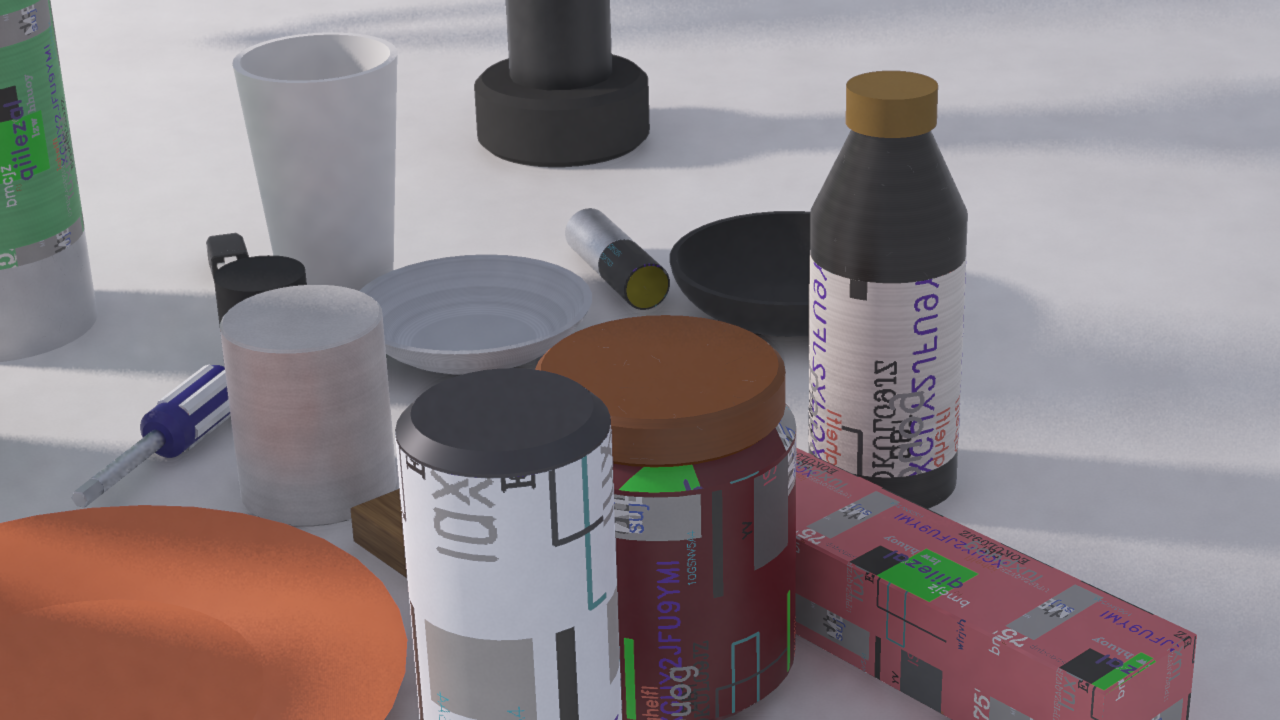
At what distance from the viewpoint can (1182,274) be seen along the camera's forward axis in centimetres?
91.8

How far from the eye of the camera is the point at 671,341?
629mm

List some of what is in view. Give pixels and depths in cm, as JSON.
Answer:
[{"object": "jar", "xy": [695, 509], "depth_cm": 59.2}, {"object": "box", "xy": [972, 614], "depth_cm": 61.5}]

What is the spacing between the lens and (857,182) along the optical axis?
2.293 ft

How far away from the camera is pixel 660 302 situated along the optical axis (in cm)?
90.1

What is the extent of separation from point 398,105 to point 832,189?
487 millimetres

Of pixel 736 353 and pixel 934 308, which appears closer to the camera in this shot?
pixel 736 353

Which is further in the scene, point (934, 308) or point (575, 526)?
point (934, 308)

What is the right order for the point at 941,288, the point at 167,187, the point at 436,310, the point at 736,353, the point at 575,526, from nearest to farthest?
the point at 575,526 → the point at 736,353 → the point at 941,288 → the point at 436,310 → the point at 167,187

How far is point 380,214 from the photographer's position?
0.887m

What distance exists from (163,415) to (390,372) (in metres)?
0.104

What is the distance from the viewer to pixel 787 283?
2.988 ft

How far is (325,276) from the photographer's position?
0.887 meters

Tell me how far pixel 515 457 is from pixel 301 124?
15.01 inches

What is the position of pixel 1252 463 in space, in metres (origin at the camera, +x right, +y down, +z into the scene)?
(0.219, 0.037, 0.766)

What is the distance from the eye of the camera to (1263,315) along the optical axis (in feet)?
2.882

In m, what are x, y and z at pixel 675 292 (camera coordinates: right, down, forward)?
(0.015, -0.029, 0.915)

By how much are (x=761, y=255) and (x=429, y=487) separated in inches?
16.94
